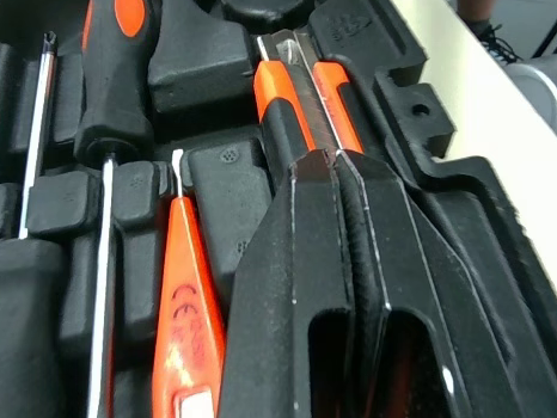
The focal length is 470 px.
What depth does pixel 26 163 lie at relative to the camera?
145mm

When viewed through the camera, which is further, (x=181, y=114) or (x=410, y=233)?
(x=181, y=114)

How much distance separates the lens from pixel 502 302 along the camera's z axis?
0.328 ft

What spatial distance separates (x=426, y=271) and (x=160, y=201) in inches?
3.36

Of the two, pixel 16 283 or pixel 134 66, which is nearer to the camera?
pixel 16 283

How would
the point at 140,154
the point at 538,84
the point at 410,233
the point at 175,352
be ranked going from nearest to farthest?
the point at 410,233 < the point at 175,352 < the point at 140,154 < the point at 538,84

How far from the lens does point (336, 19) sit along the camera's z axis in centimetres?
15.8

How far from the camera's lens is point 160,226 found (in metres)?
0.127

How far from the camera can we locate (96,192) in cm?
13.4

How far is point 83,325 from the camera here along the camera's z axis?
0.378 feet

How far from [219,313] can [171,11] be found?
0.116 m

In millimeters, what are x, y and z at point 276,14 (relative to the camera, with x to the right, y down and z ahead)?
(-1, -74, 173)

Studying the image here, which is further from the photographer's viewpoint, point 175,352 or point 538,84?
point 538,84

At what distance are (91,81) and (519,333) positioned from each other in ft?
0.463

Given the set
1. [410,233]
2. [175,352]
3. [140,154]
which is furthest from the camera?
[140,154]

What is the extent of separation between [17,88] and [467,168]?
15.0 centimetres

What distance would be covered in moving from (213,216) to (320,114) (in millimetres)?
41

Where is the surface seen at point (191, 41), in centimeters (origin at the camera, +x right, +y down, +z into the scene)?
(-3.0, -5.8, 16.1)

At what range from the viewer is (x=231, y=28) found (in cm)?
16.2

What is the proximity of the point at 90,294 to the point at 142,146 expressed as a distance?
0.158 feet

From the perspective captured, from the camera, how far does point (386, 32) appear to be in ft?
0.490

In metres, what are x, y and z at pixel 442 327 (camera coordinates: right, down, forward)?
(0.020, 0.014, 0.057)

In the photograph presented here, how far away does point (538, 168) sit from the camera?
16.5 centimetres
